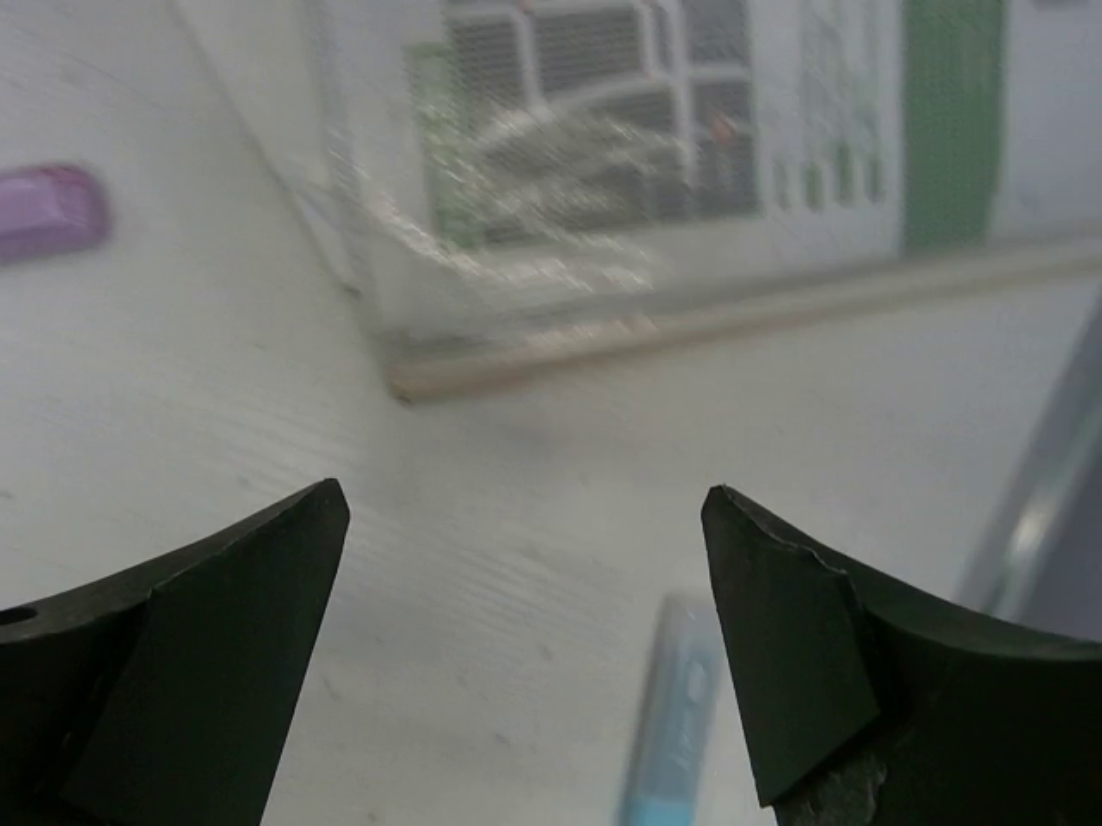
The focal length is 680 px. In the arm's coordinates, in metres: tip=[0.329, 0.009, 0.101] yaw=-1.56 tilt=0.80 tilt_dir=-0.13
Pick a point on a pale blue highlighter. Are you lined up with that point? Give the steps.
Pale blue highlighter: pixel (686, 661)
Where the gripper would land if it went straight down: (497, 447)
Offset right in the picture ~ 0.072 m
Offset up in the picture ~ -0.084 m
Picture right, in the arm's axes = (cos(yaw), sin(yaw)) = (cos(-1.56), sin(-1.56)) = (0.011, -1.000)
Picture up, in the arm's axes = (-sin(yaw), cos(yaw)) = (1.000, 0.011)
Move = offset right * picture right + offset up * picture up = 0.072 * (0.011, -1.000) + (-0.084) * (1.000, 0.011) = (-0.083, -0.073) m
Target = tip + move = (0.329, 0.009) + (-0.083, -0.073) = (0.246, -0.064) m
Distance to move = sqrt((-0.083)**2 + (-0.073)**2) = 0.111 m
Lined up (within 0.02 m)? 0.111 >= 0.02, so no
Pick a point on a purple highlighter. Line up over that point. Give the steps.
Purple highlighter: pixel (52, 205)
Where the gripper would land if it went straight down: (497, 447)
Offset right in the picture ~ -0.127 m
Offset up in the picture ~ 0.073 m
Picture right, in the arm's axes = (cos(yaw), sin(yaw)) = (cos(-1.56), sin(-1.56)) = (0.011, -1.000)
Picture up, in the arm's axes = (-sin(yaw), cos(yaw)) = (1.000, 0.011)
Move = offset right * picture right + offset up * picture up = -0.127 * (0.011, -1.000) + 0.073 * (1.000, 0.011) = (0.072, 0.128) m
Target = tip + move = (0.329, 0.009) + (0.072, 0.128) = (0.401, 0.137) m
Distance to move = sqrt(0.072**2 + 0.128**2) = 0.147 m
Lined up before moving (within 0.02 m)? 0.147 >= 0.02, so no
